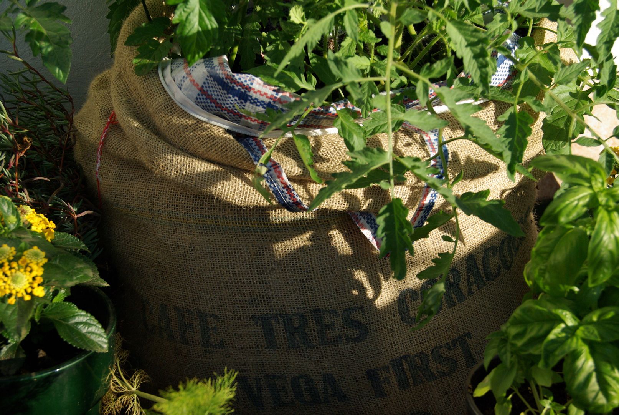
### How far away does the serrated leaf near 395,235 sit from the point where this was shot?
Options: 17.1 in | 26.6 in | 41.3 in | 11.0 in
26.6 in

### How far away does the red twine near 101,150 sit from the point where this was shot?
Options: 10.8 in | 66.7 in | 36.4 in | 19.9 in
36.4 in

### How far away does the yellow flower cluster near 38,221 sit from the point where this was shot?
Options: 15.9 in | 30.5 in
30.5 in

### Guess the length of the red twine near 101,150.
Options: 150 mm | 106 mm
106 mm

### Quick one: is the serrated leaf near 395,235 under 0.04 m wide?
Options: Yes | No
Yes

